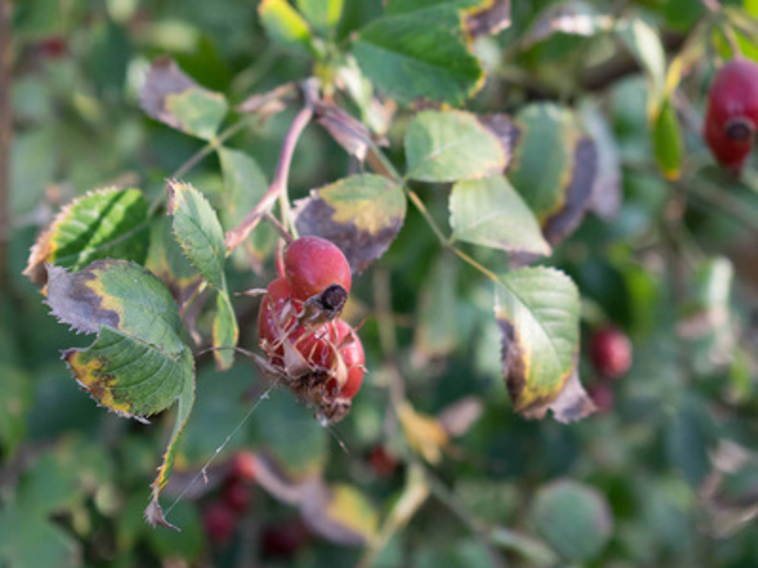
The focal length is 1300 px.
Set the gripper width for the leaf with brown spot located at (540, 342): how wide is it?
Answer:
~0.5 inches
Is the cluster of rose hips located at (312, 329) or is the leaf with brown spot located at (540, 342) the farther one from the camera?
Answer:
The leaf with brown spot
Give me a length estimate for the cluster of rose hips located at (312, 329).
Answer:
~1.0 inches
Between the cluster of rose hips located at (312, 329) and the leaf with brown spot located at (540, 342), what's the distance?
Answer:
~1.9 inches
